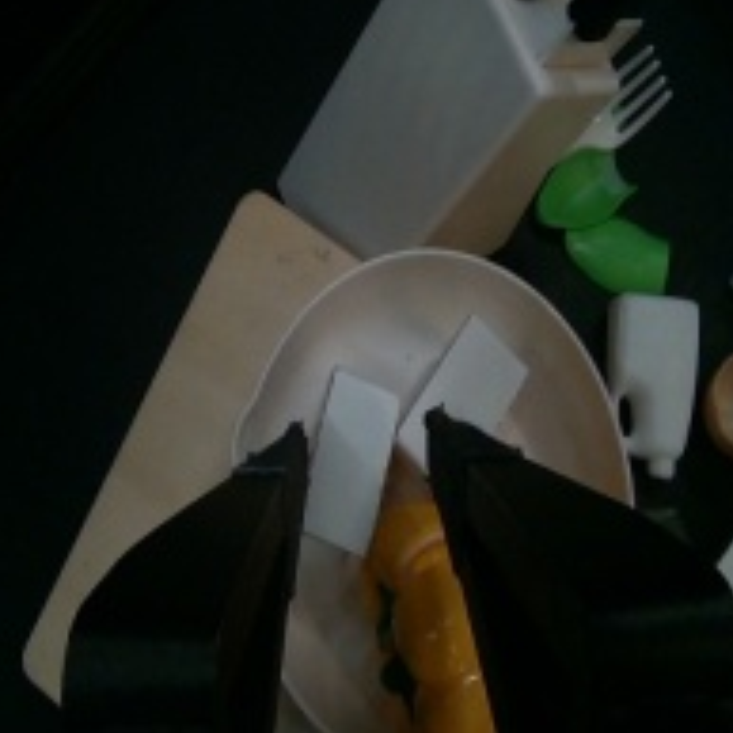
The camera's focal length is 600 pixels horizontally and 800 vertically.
In the real scene, the point at <666, 187> and the point at <66, 233> are separated by 0.39 m, point to point.
Going straight from the point at <700, 271> to the point at <93, 275> covers 0.38 m.
distance from the point at <662, 184> to the point at <62, 210> is roughly 0.39 m
The image puts the point at <104, 85> at a depth of 0.38 m.
In this image, the depth of the point at <662, 184> is roughly 0.40 m.
